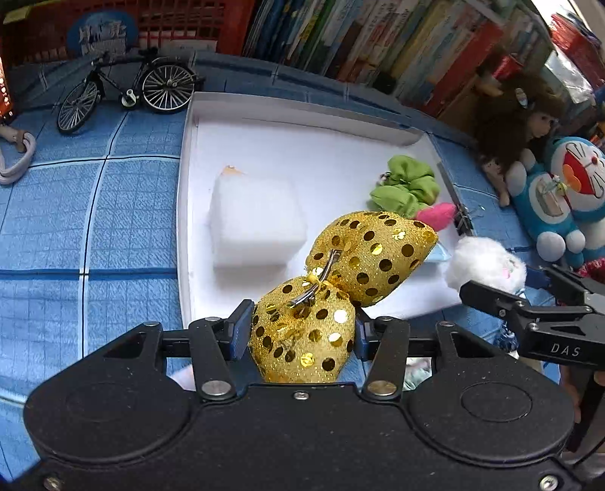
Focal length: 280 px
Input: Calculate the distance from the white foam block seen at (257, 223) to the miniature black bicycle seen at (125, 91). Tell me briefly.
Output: Just about 0.224 metres.
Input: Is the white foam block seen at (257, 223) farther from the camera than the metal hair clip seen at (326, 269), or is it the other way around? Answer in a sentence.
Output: The white foam block is further away.
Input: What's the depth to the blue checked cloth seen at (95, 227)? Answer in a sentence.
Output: The depth is 0.183 metres.
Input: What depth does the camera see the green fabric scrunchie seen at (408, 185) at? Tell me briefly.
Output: 0.272 metres.
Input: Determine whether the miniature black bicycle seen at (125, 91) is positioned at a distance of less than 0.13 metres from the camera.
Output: No.
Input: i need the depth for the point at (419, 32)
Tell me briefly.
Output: Approximately 0.332 metres.
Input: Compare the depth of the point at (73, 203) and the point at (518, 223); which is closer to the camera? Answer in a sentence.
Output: The point at (73, 203) is nearer.
